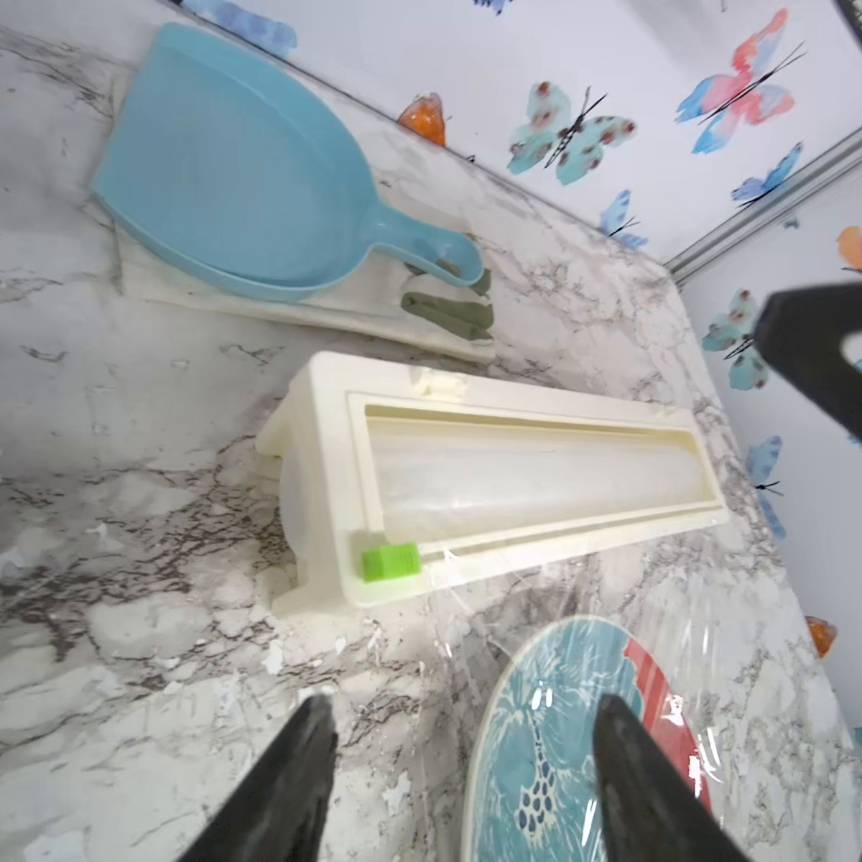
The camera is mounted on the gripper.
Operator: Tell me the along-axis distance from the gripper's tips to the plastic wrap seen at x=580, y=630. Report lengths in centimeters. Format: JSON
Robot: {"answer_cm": 15.8}
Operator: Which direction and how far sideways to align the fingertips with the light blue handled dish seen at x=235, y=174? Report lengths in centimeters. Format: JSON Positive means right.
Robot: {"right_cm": -12.3}
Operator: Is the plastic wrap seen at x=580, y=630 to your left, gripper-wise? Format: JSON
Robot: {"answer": false}
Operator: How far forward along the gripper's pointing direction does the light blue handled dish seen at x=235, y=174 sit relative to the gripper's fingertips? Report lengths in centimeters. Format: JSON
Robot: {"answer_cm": 24.3}
